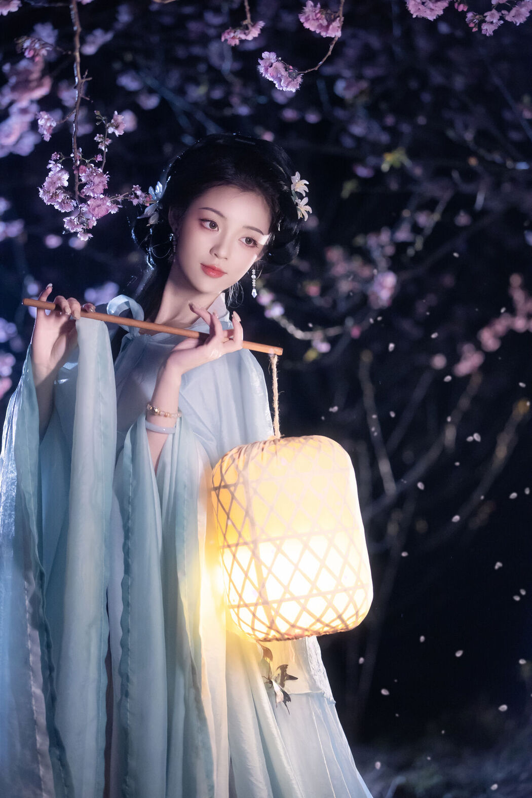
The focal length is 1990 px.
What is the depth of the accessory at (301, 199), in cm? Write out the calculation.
Opposite edges: (298, 172), (304, 220)
Real size ≈ 7.5 cm
Size in pixels = √((304 − 298)² + (220 − 172)²) = 48 px
Depth = focal length × real size / size in pixels = 1990 × 7.5 / 48 = 310.9 cm
